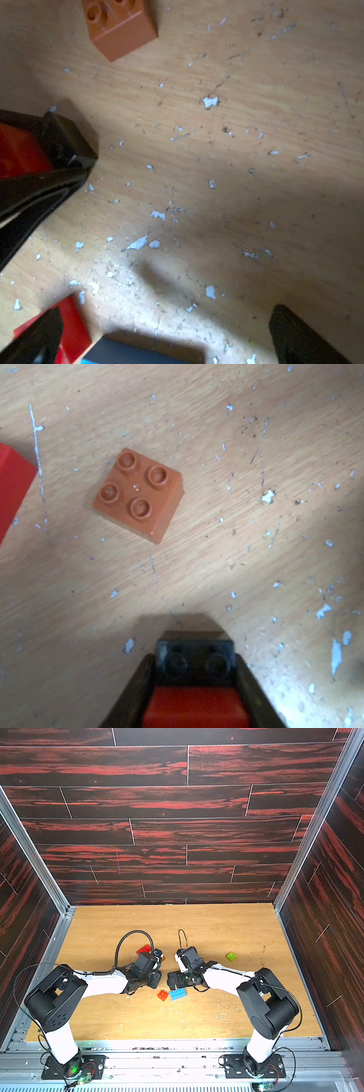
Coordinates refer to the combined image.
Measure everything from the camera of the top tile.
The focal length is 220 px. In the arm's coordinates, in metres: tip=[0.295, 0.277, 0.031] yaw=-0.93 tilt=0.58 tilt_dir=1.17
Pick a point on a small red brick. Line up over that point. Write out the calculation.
Small red brick: at (73, 332)
Spot straight below the gripper: (176, 295)
Offset right in the image ~ -0.060 m
Offset up in the image ~ -0.025 m
Image right, in the arm's axes = (cos(yaw), sin(yaw)) = (cos(-0.93), sin(-0.93)) = (0.598, -0.802)
Image up, in the arm's axes = (-sin(yaw), cos(yaw)) = (0.802, 0.598)
Move = offset right * image right + offset up * image up = -0.060 * (0.598, -0.802) + (-0.025) * (0.802, 0.598) = (-0.056, 0.033) m
Target = tip + move = (0.295, 0.277) + (-0.056, 0.033) = (0.239, 0.310) m
Distance to move = sqrt((-0.056)**2 + 0.033**2) = 0.065 m
Lined up before moving (within 0.02 m)? 0.065 >= 0.02, so no
